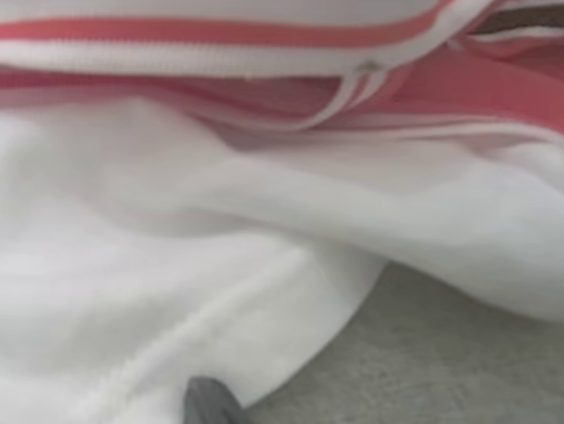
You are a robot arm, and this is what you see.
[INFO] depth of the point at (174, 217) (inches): 4.4
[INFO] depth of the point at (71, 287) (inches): 3.8
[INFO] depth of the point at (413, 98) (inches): 5.8
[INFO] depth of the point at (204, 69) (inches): 4.2
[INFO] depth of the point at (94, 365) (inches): 3.7
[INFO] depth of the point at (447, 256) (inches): 4.5
